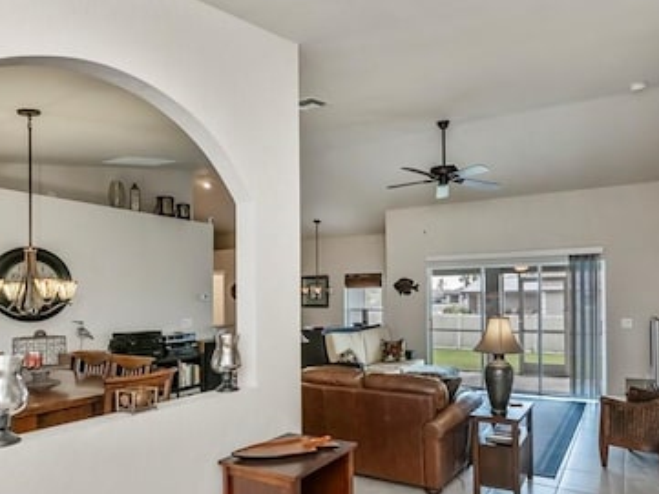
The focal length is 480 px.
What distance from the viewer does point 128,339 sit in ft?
17.9

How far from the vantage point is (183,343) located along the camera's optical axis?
19.8 feet

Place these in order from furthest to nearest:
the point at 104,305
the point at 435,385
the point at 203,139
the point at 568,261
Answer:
1. the point at 568,261
2. the point at 104,305
3. the point at 435,385
4. the point at 203,139

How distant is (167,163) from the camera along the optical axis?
201 inches

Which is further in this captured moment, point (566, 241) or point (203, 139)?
point (566, 241)

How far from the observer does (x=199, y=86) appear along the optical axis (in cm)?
227

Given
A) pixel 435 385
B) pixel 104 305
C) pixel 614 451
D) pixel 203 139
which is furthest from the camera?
pixel 104 305

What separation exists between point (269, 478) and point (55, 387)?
1.99m

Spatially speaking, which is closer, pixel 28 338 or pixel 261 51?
pixel 261 51

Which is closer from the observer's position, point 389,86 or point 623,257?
point 389,86

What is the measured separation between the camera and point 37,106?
3.49m

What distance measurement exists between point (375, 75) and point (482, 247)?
440 centimetres

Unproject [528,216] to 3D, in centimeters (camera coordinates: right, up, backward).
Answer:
(294, 44, -684)

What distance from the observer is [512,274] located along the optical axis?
22.8 ft

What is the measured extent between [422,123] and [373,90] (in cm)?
107

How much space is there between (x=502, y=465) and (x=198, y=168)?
4.65 meters

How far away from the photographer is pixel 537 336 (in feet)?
21.9

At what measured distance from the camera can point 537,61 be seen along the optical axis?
3.20m

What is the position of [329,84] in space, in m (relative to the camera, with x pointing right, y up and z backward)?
(0.02, 1.14, -3.62)

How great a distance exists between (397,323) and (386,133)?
3.82 m

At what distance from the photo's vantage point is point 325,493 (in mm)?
2198

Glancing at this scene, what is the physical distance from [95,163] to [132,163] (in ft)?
1.75

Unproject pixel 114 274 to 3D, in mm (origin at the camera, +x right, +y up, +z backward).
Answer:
(-2324, -337, -5530)
